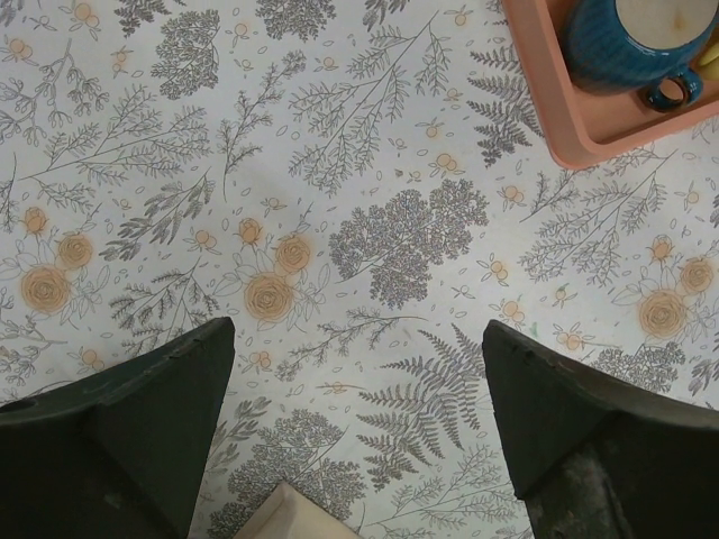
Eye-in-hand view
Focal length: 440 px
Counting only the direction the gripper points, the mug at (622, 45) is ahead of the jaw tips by 19.8 centimetres.
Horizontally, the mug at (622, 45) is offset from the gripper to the right.
